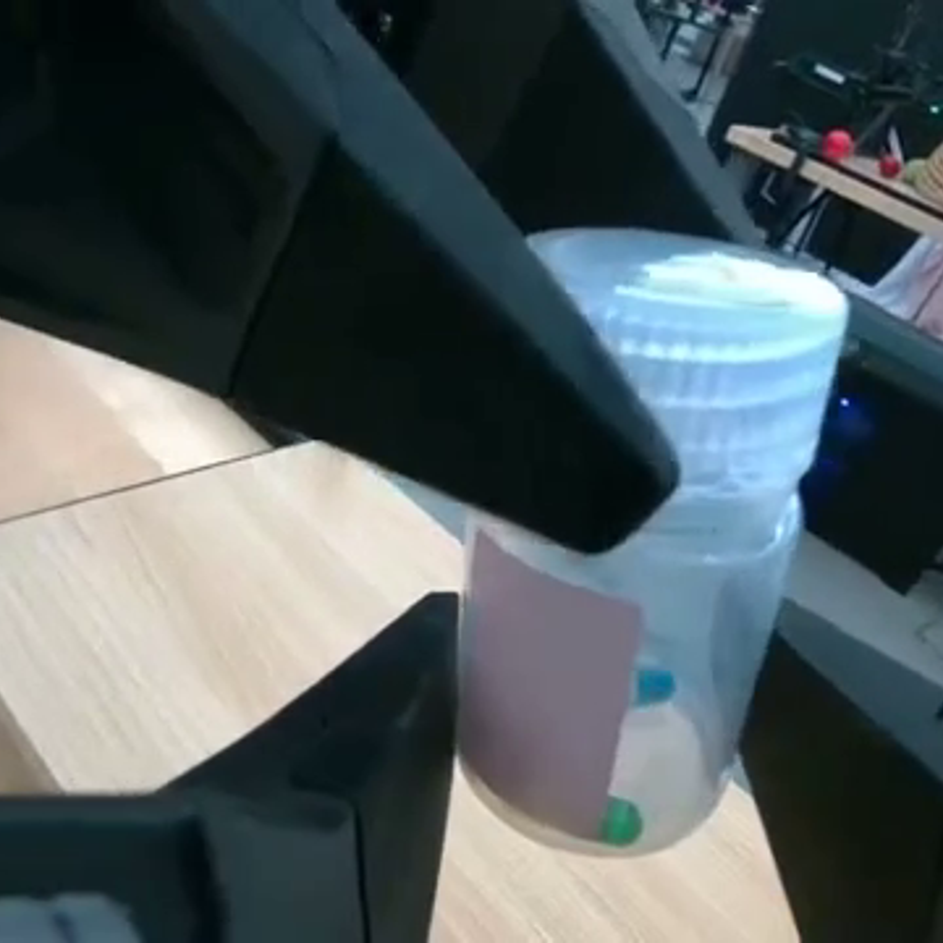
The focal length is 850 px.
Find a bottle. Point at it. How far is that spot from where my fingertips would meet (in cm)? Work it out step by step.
Where the fingertips would meet: at (589, 620), depth ≈ 10.9 cm
Bottle: at (611, 653), depth ≈ 7.9 cm
Ahead = object depth - fingertip depth = 7.9 - 10.9 = -3.0 cm
Right of the fingertips ≈ -0.1 cm
Down from the fingertips ≈ -0.2 cm
Total distance = sqrt(ahead^2 + right^2 + down^2) = sqrt((-3.0)^2 + (-0.1)^2 + (-0.2)^2) = 3.0 cm
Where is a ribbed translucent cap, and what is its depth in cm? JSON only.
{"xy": [716, 318], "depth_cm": 6.8}
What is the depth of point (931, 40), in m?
2.833
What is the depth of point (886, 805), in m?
0.067
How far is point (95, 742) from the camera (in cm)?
26.1
